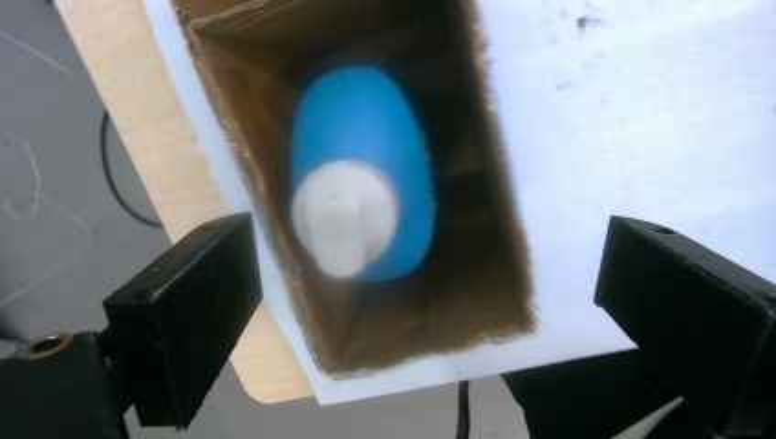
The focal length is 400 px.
the white cap measured width ... 3.1 centimeters
